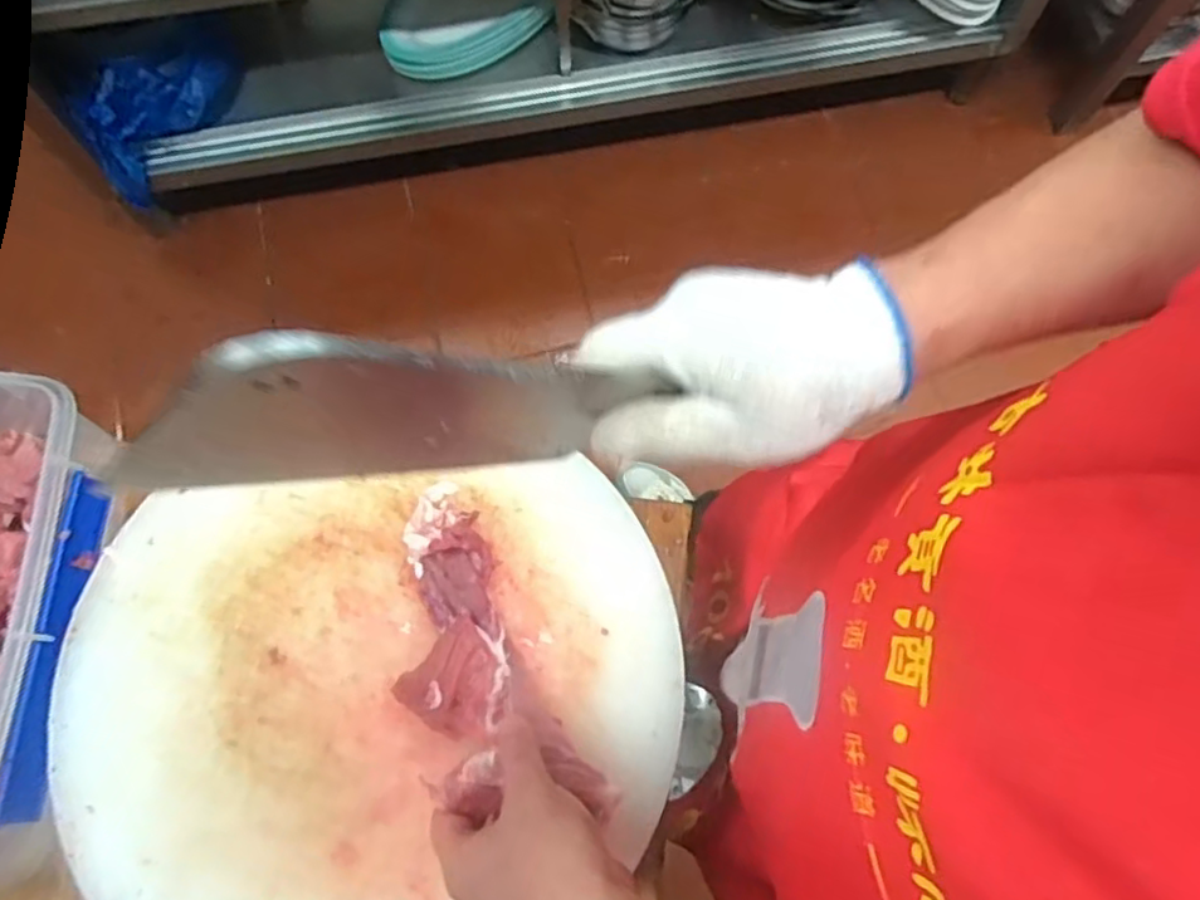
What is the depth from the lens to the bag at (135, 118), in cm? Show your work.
Edges: (218, 42), (110, 184)
True size across the view ≈ 32.4 cm
Size in pixels = sqrt((218 - 110)^2 + (184 - 42)^2) = 178 px
Focal length ≈ 800 px
Distance from the camera = focal length * true size / size in pixels = 800 * 32.4 / 178 = 145.6 cm
